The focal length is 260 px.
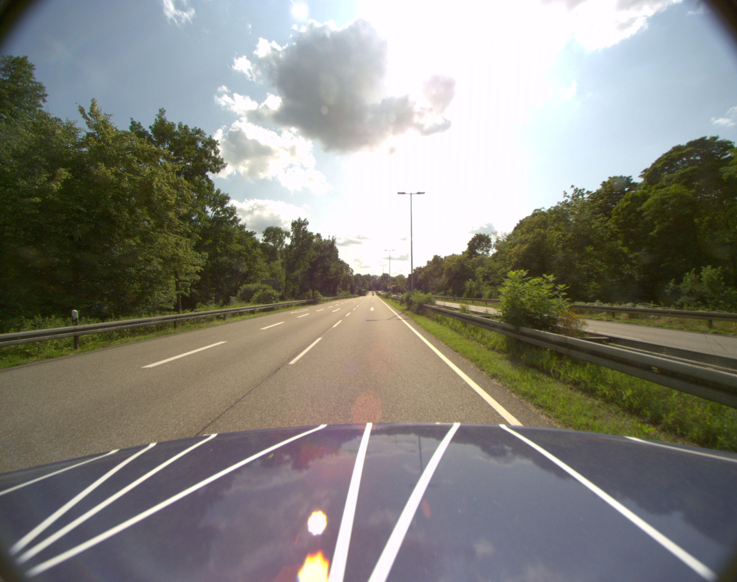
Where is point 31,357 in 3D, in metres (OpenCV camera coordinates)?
(-9.75, 1.82, 7.45)

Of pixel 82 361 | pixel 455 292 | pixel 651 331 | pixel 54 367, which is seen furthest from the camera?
pixel 455 292

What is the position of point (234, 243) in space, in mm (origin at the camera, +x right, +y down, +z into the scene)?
(-21784, -8051, 41643)

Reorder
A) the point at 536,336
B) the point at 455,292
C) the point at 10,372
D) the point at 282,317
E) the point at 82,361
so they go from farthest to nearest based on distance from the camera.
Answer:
the point at 455,292 → the point at 282,317 → the point at 82,361 → the point at 10,372 → the point at 536,336

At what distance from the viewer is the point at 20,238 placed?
29.0 ft

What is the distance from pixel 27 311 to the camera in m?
9.52

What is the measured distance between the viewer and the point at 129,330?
31.8 feet

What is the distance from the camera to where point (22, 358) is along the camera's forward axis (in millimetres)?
7343

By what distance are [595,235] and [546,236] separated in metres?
4.30

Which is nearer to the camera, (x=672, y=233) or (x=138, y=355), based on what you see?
(x=138, y=355)

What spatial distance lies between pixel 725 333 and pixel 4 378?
866 inches

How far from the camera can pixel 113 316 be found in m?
12.8

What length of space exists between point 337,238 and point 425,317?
3290cm

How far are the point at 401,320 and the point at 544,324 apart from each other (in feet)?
32.5

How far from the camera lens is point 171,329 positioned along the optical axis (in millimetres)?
12961

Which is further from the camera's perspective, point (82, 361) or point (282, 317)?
point (282, 317)

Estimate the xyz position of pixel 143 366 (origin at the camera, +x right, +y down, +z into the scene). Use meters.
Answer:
(-5.79, 1.85, 6.60)

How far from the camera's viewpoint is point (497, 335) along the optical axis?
641 cm

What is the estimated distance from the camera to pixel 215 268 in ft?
121

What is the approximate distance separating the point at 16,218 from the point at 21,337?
417cm

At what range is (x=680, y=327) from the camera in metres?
11.3

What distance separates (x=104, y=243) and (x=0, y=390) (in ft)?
27.4

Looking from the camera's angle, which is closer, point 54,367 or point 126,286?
point 54,367
